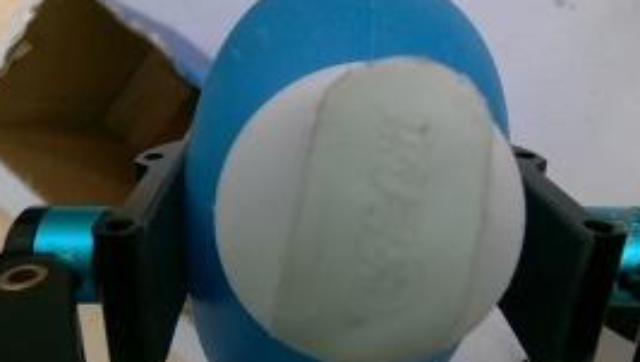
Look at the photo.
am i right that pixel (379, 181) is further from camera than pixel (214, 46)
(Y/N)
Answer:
N
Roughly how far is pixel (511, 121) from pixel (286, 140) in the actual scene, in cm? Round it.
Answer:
37 centimetres
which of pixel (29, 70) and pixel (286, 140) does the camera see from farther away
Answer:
Pixel (29, 70)
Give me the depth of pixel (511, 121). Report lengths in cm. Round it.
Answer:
41 centimetres
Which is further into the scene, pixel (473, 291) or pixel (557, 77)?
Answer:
Pixel (557, 77)
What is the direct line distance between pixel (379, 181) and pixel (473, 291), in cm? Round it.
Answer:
2 centimetres
